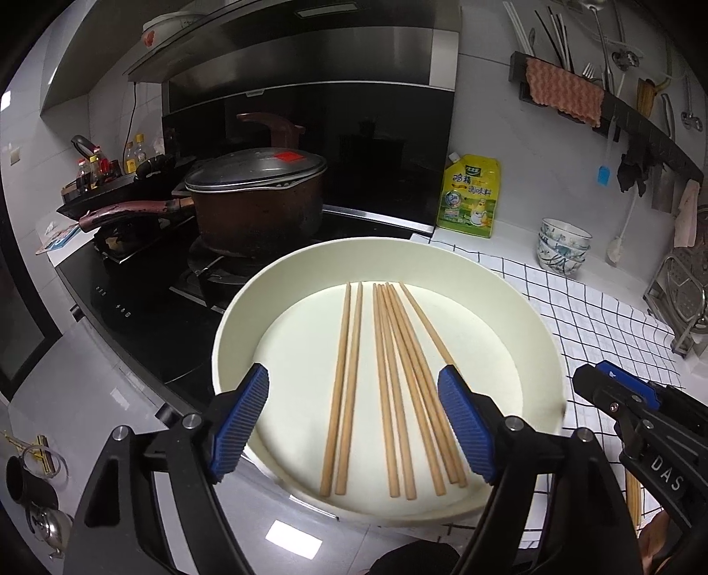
Q1. Would you say the point at [518, 156] or the point at [348, 477] is farther from the camera?
A1. The point at [518, 156]

Q2. What's the z-distance of the point at [361, 413] from the camera?
A2. 20.0 centimeters

Q3. Which has the lower depth value, the point at [275, 445] or the point at [197, 330]?
A3. The point at [275, 445]

Q4. Would you say the point at [530, 423] lies more than 7 centimeters from where the camera is? (Y/N)
A4. Y

